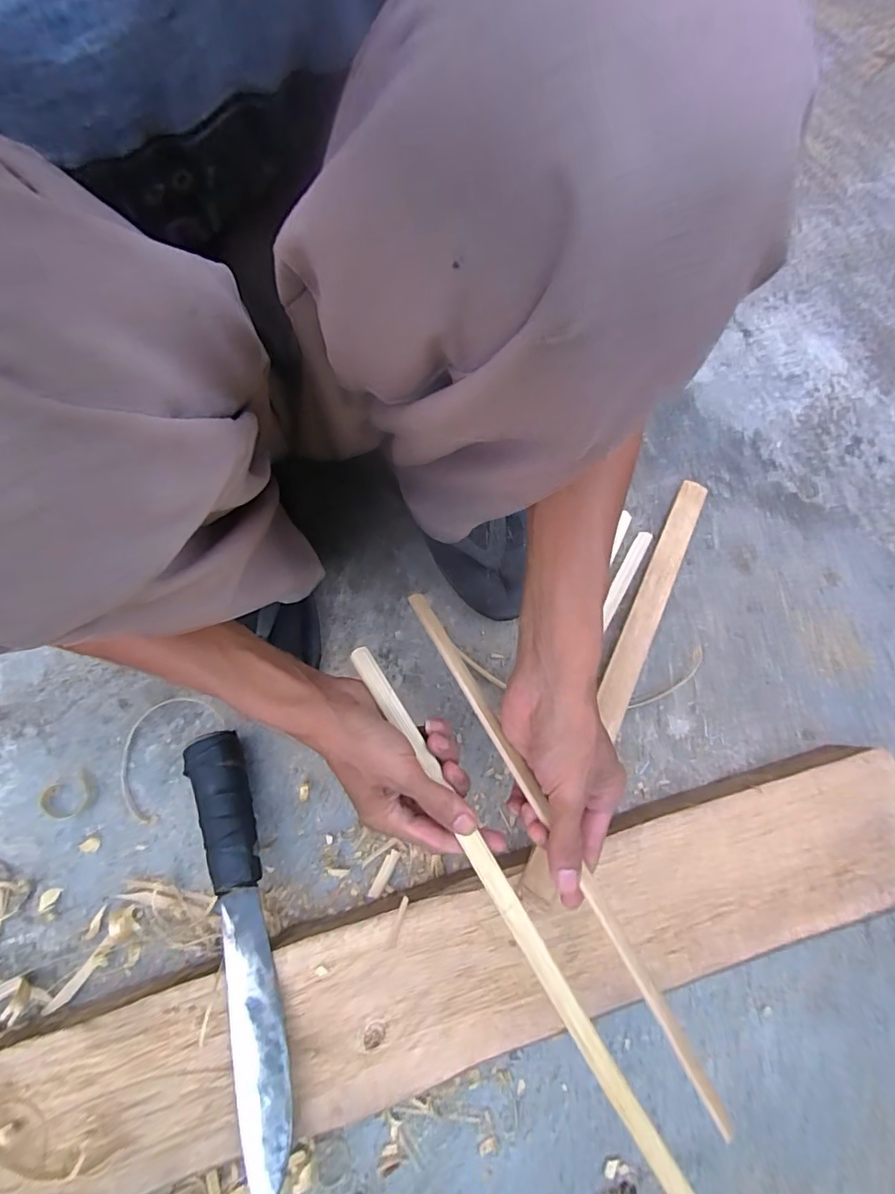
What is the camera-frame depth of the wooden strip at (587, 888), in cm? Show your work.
Edge pixels: (415, 592), (732, 1137)
Physical size across the line of sight: about 42.2 cm
Apparent size = sqrt((732 - 415)^2 + (1137 - 592)^2) = 630 px
Focal length: about 530 px
Depth = focal length * physical size / apparent size = 530 * 42.2 / 630 = 35.5 cm
